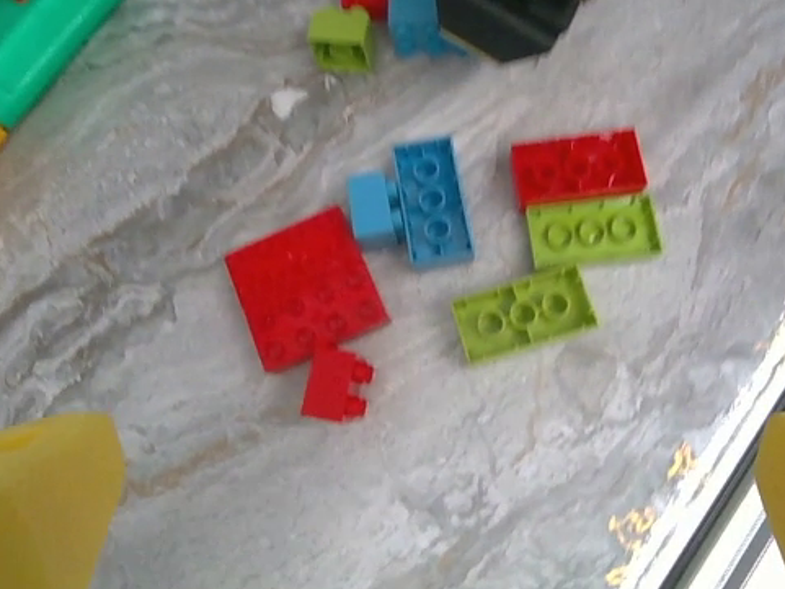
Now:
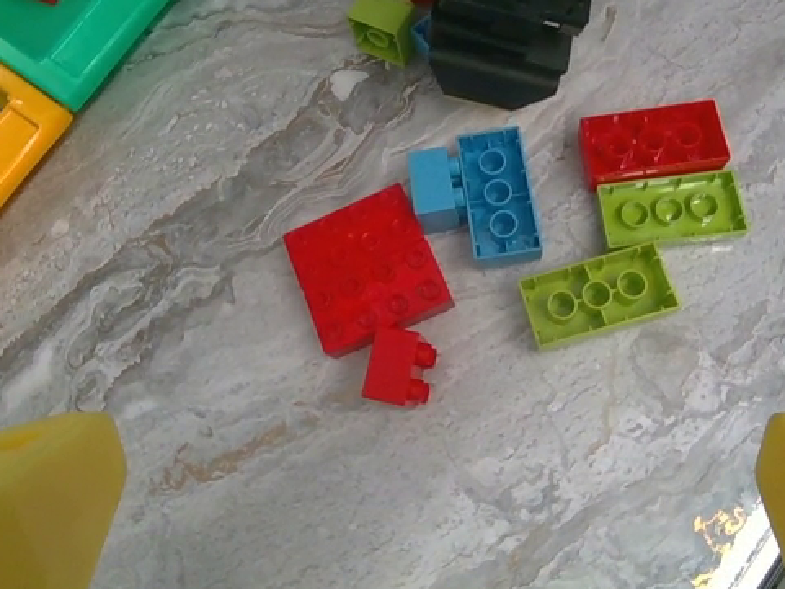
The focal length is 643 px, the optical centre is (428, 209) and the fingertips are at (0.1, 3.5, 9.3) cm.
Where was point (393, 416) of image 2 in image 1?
[332, 430]
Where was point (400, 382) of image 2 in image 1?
[338, 399]
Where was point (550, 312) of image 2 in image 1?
[480, 330]
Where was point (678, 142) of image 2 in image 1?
[600, 168]
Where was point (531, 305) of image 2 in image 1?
[462, 324]
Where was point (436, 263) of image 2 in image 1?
[373, 284]
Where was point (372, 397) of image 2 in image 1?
[311, 413]
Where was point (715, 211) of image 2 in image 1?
[634, 233]
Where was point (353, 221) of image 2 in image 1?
[293, 242]
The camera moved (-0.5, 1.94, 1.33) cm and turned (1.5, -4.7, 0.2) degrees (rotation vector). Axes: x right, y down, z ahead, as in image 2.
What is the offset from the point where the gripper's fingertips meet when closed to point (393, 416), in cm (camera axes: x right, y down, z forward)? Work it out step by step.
In image 1: (332, 430)
Lens distortion: small
Corrected for the turn = (332, 430) rotated by (-1.5, 4.7, -0.2) degrees = (386, 447)
Disparity in y = 447 - 416 = 31 px
Pixels from centre = 447 - 209 = 238 px
Depth = (focal length * move down - pixels from centre * move ahead) / disparity = (643 * 1.94 - 238 * 1.33) / 31 = (1247.42 - 316.54) / 31 = 930.88 / 31 = 30.0 cm
Right of the camera = (x - centre x) * depth / focal length = (393 - 428) * 30.0 / 643 = -1.6 cm
Down from the camera = (y - centre y) * depth / focal length = (416 - 209) * 30.0 / 643 = 9.7 cm
Offset = (right, down, depth) - fingertips = (-1.6, 9.7, 30.0) - (0.1, 3.5, 9.3) = (-1.7, 6.2, 20.7) cm
Is that point where the fingertips would close? no
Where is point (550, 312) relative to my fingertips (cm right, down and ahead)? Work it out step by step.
In image 1: (480, 330)
Lens distortion: small
Corrected for the turn = (480, 330) rotated by (-1.5, 4.7, -0.2) degrees = (534, 349)
Disparity in y = 349 - 312 = 37 px
Pixels from centre = 349 - 209 = 140 px
Depth = (focal length * move down - pixels from centre * move ahead) / disparity = (643 * 1.94 - 140 * 1.33) / 37 = (1247.42 - 186.2) / 37 = 1061.22 / 37 = 28.7 cm
Right of the camera = (x - centre x) * depth / focal length = (550 - 428) * 28.7 / 643 = 5.4 cm
Down from the camera = (y - centre y) * depth / focal length = (312 - 209) * 28.7 / 643 = 4.6 cm
Offset = (right, down, depth) - fingertips = (5.4, 4.6, 28.7) - (0.1, 3.5, 9.3) = (5.3, 1.1, 19.4) cm
Is that point where the fingertips would close? no
